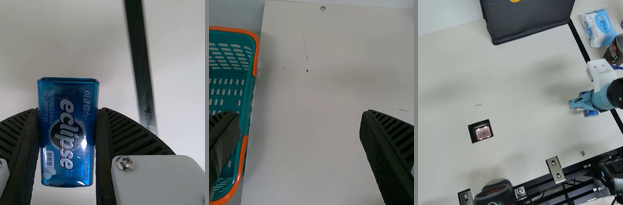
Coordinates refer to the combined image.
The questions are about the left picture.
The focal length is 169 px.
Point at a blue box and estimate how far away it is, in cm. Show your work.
Position in the image: (68, 173)
Opposite edges: (68, 77), (68, 187)
Apparent size = 187 - 77 = 110 px
Physical size ≈ 7.3 cm
Depth = focal length · physical size / apparent size = 169 · 7.3 / 110 = 11.2 cm
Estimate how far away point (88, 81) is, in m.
0.102
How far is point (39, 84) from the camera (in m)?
0.102
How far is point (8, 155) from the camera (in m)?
0.074
